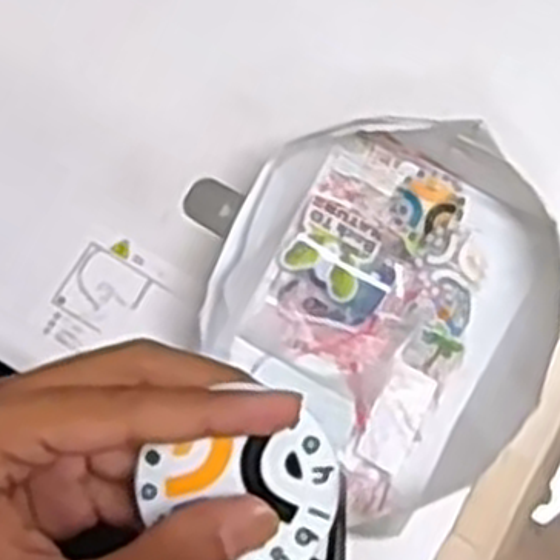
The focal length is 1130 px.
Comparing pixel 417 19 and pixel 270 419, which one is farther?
pixel 417 19

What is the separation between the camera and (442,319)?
56.5 cm

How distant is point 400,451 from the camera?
55.8 centimetres

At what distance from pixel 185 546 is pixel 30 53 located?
34.4 cm

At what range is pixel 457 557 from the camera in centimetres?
56.0

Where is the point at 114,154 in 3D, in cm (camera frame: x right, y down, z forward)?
(-8.6, -6.5, 58.4)

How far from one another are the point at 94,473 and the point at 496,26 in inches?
13.69

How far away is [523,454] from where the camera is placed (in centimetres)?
56.7

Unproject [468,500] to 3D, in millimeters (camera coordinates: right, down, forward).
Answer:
(92, 106, 563)

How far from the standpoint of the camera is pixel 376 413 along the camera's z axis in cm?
55.8

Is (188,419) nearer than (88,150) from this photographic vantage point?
Yes

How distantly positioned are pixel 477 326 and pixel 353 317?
64 millimetres

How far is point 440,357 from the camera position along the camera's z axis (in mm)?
564

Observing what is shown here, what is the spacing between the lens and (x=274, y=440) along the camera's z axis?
34.0 cm

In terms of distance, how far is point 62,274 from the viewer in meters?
0.573

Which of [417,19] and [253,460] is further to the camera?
[417,19]

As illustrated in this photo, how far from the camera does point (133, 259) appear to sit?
0.575 m

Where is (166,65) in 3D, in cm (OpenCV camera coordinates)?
(-6.0, -11.4, 59.1)

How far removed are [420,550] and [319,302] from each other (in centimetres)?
12.6

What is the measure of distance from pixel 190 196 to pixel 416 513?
0.192 meters

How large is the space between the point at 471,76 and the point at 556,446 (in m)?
0.194
